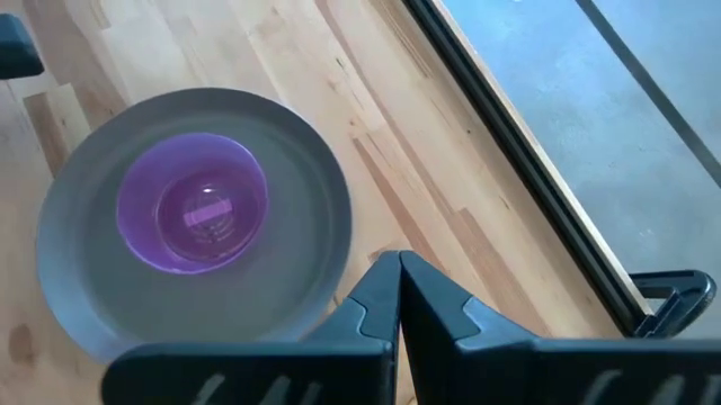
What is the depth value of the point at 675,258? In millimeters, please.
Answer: 1330 mm
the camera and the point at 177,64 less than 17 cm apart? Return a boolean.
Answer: false
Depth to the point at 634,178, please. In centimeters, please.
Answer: 139 cm
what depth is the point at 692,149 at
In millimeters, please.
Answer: 1464 mm
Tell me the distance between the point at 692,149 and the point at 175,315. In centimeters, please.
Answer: 190 cm
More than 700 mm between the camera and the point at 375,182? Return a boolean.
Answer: false
